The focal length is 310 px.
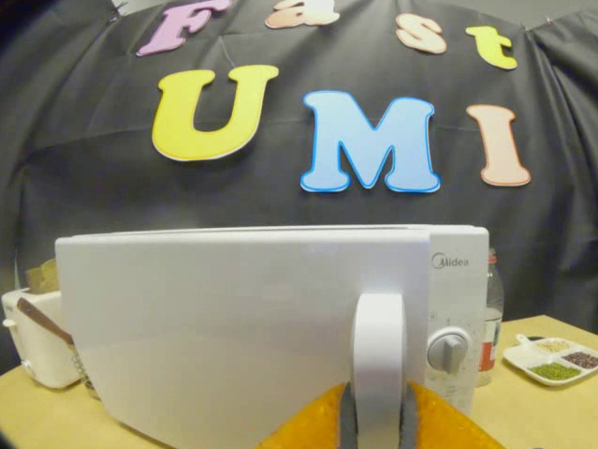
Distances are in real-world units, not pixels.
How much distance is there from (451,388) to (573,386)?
276 millimetres

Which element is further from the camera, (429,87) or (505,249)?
(429,87)

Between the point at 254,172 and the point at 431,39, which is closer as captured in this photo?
the point at 254,172

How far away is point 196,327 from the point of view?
15.1 cm

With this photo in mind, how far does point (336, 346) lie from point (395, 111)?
31.63 inches

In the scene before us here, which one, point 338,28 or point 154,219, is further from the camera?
point 338,28

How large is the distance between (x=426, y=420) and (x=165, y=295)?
0.15 m

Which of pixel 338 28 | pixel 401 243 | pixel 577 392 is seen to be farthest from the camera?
pixel 338 28

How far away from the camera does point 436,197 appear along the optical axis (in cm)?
72.9

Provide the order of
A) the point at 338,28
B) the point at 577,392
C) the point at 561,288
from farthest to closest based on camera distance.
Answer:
the point at 338,28 → the point at 561,288 → the point at 577,392

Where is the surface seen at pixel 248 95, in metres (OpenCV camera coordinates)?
(-0.159, -0.402, 0.755)

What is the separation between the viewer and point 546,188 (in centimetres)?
70.4

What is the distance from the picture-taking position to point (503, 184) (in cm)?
71.9

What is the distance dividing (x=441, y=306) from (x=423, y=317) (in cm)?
11.7

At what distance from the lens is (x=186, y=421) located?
15.5 centimetres

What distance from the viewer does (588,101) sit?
2.037 feet

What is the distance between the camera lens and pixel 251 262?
0.15 m

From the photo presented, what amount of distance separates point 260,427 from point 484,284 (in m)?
0.23

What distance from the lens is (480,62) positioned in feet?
2.66

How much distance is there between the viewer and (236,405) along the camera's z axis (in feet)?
0.48

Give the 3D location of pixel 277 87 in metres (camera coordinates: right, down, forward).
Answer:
(-0.083, -0.433, 0.766)

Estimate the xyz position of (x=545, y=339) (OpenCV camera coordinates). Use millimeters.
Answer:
(499, 272, 420)
